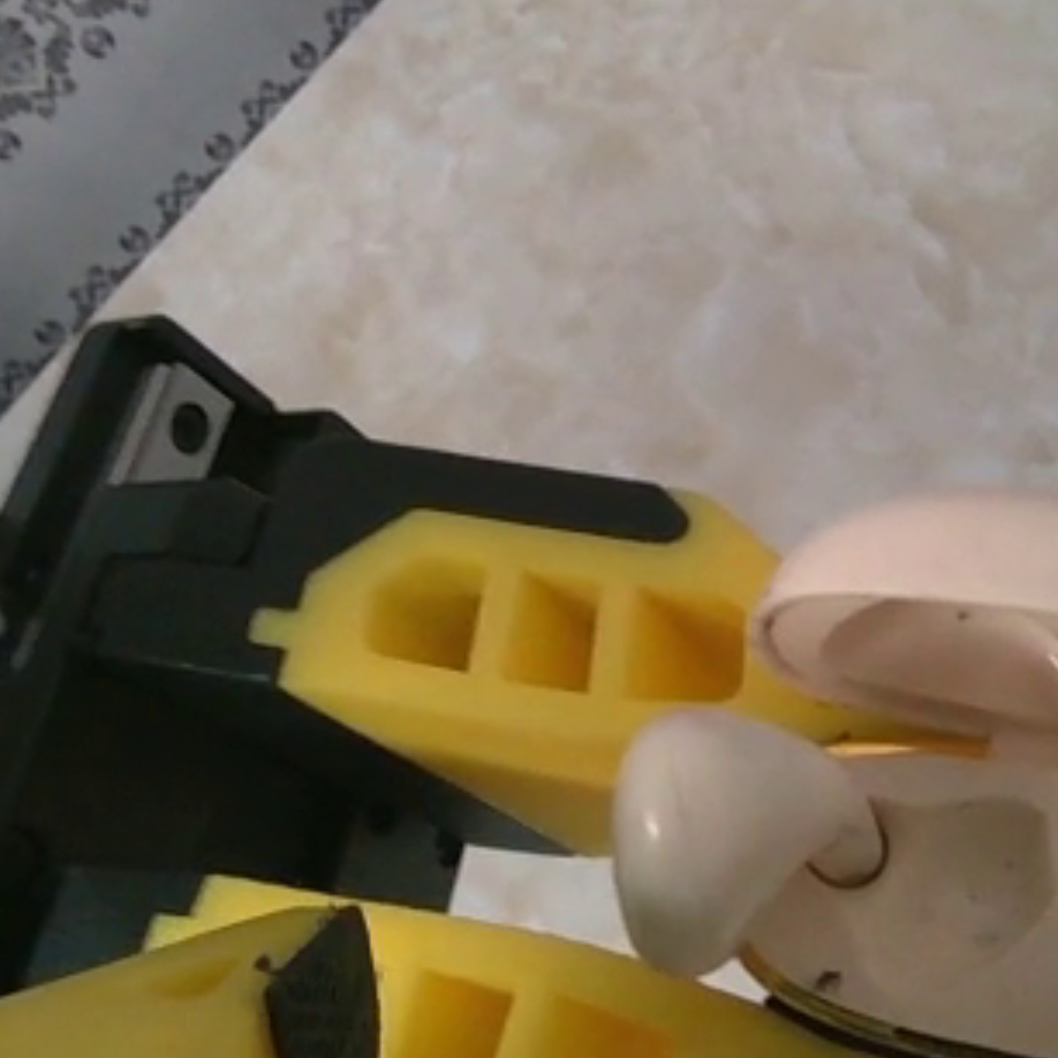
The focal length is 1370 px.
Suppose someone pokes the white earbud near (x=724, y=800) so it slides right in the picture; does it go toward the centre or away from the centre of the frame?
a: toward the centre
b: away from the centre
b
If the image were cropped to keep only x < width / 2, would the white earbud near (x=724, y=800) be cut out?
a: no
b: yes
b
